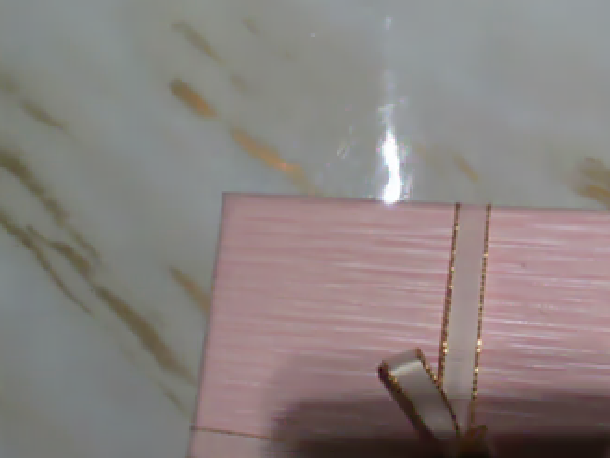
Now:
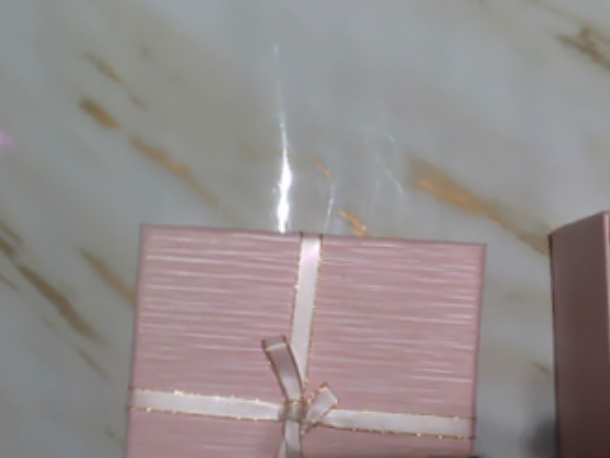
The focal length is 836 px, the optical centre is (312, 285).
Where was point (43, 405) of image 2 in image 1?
[119, 457]
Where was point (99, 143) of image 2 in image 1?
[192, 134]
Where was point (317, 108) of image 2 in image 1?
[466, 90]
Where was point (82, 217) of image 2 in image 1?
[170, 226]
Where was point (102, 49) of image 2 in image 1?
[198, 16]
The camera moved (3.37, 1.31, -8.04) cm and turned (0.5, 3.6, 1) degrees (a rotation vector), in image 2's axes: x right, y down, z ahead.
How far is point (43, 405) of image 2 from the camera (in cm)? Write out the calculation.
Match in image 1: (119, 457)
Lens distortion: small
With the camera's turn undone = (119, 457) rotated by (-0.5, -3.6, -1) degrees = (66, 471)
Shift in y = 471 − 405 = 66 px
Pixels from centre = 471 − 285 = 186 px
Depth = (focal length × move down − pixels from centre × move ahead) ÷ shift = (836 × 1.31 − 186 × (-8.04)) ÷ 66 = (1095.16 − (-1495.44)) ÷ 66 = 2590.6 ÷ 66 = 39.3 cm
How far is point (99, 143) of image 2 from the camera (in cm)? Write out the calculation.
Match in image 1: (192, 134)
Lens distortion: small
With the camera's turn undone = (192, 134) rotated by (-0.5, -3.6, -1) degrees = (135, 142)
Shift in x = 135 − 99 = 36 px
Pixels from centre = 135 − 312 = -177 px
Depth = (focal length × move right − pixels from centre × move ahead) ÷ shift = (836 × 3.37 − (-177) × (-8.04)) ÷ 36 = (2817.32 − 1423.08) ÷ 36 = 1394.24 ÷ 36 = 38.7 cm
